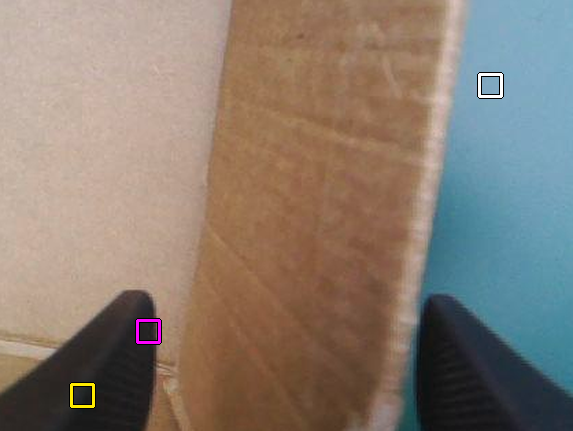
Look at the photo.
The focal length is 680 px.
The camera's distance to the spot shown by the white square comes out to 20.0 centimeters.
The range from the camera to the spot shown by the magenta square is 11.6 centimeters.
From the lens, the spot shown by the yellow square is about 8.6 centimeters away.
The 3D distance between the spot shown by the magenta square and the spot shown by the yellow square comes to 3.0 centimeters.
